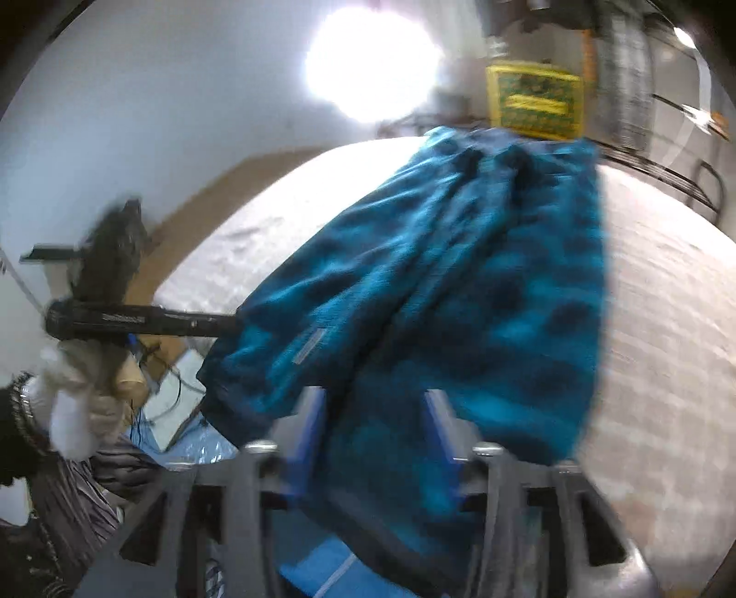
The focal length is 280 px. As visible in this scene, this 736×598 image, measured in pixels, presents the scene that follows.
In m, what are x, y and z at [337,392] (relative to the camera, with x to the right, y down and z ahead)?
(-0.022, 0.052, 0.186)

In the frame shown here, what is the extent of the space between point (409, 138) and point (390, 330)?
0.605 metres

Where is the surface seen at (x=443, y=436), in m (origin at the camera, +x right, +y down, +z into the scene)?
(0.023, 0.039, 0.083)

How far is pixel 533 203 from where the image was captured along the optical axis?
26.1 centimetres

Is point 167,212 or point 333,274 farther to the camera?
point 167,212

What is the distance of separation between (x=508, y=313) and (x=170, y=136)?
8.974 ft

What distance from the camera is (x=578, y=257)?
0.211 metres

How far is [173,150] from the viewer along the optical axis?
1.688 m

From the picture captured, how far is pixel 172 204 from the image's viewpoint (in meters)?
1.948

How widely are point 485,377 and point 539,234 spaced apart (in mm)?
158

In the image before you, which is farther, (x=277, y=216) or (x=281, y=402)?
(x=277, y=216)

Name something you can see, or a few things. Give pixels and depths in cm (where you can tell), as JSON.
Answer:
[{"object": "yellow-green crate", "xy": [534, 101], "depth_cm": 68.1}, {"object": "bright lamp", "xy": [372, 59]}]

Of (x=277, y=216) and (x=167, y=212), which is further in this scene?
(x=167, y=212)

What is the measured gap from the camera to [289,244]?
15.56 inches

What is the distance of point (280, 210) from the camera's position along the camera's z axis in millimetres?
492

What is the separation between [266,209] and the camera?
517mm

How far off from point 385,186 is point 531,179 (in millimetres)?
196

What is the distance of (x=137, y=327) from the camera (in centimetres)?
14.2
